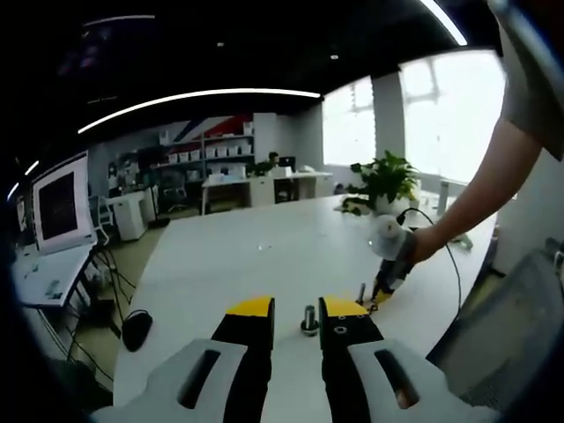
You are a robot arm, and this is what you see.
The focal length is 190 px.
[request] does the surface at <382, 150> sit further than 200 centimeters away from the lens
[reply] Yes.
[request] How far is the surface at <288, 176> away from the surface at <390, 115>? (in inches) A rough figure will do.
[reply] Around 83 inches.
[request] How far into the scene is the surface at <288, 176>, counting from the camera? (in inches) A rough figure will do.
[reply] Around 130 inches.
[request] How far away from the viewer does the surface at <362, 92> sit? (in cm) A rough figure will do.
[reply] Around 294 centimeters.
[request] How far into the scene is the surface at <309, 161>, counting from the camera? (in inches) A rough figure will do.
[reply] Around 206 inches.
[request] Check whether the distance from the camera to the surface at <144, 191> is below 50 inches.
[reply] No.
